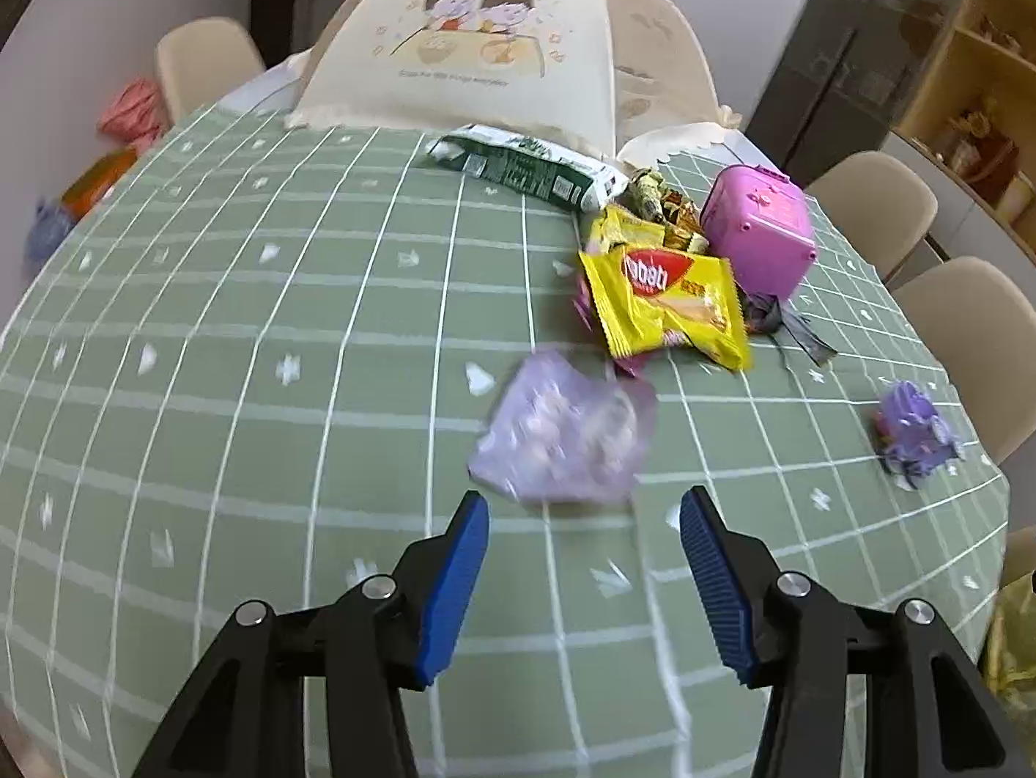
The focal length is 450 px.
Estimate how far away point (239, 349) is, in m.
0.18
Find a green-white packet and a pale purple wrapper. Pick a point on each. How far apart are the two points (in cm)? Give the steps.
Green-white packet: pixel (528, 167), depth: about 31.9 cm
Pale purple wrapper: pixel (565, 431), depth: about 21.3 cm
Gap in the image plane: about 19.7 cm
Depth gap = 31.9 - 21.3 = 10.6 cm
Straight-line distance = sqrt(gap in the image plane^2 + depth gap^2) = sqrt(19.7^2 + 10.6^2) = 22.4 cm
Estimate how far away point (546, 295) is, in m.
0.27
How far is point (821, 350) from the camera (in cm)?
27.6
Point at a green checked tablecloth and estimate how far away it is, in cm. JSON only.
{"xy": [220, 402], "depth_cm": 16.5}
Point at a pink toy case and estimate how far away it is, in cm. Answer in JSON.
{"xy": [763, 233], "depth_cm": 27.9}
